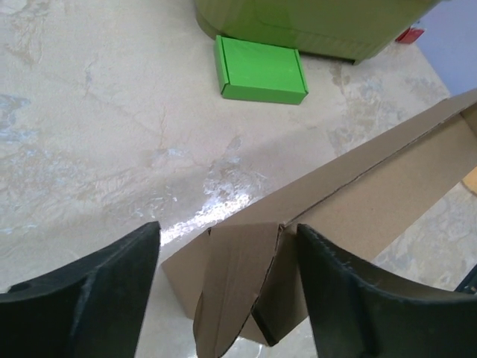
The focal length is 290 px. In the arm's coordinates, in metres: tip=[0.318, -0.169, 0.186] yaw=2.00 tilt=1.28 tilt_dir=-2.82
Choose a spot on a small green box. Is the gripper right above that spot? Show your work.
Small green box: pixel (256, 71)
Where the gripper would land: (227, 229)
Gap right in the picture: about 0.080 m
Gap up in the picture: about 0.262 m
Picture right, in the arm's axes = (cos(yaw), sin(yaw)) = (cos(2.00), sin(2.00)) = (-0.416, 0.909)
Picture up, in the arm's axes = (-sin(yaw), cos(yaw)) = (-0.909, -0.416)
Move = gap right * picture right + gap up * picture up = 0.080 * (-0.416, 0.909) + 0.262 * (-0.909, -0.416) = (-0.271, -0.036) m
Target = tip + move = (0.318, -0.169) + (-0.271, -0.036) = (0.047, -0.205) m
Length of the move = sqrt((-0.271)^2 + (-0.036)^2) = 0.273 m
Lined up (within 0.02 m)? 0.273 >= 0.02, so no
